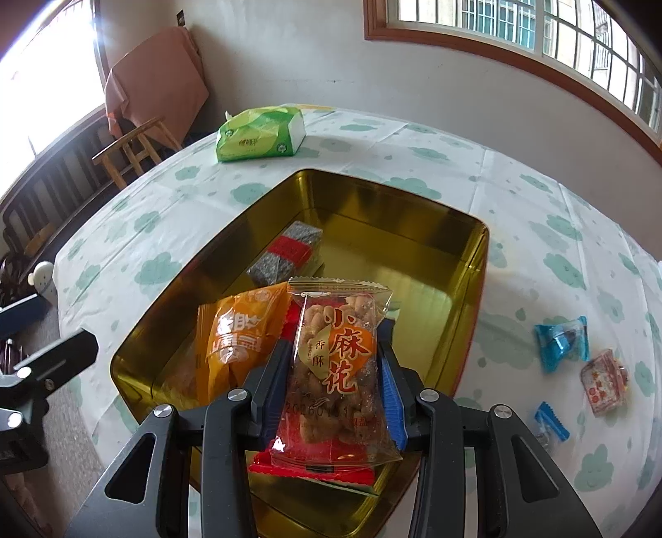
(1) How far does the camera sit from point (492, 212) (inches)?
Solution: 10.7 in
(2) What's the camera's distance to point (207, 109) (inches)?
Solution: 70.3 in
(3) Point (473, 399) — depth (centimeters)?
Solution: 14.8 cm
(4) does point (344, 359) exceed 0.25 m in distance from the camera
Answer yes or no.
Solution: No
